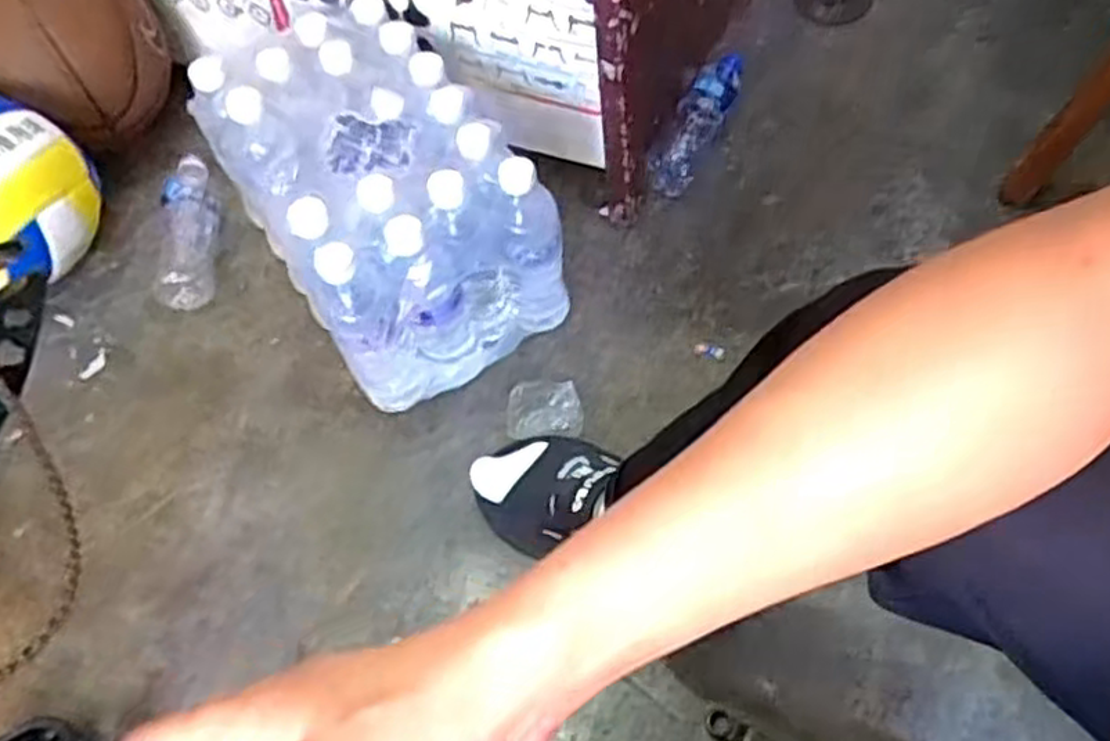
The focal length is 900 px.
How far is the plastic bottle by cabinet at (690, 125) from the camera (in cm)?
110.1
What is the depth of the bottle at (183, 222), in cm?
104.6
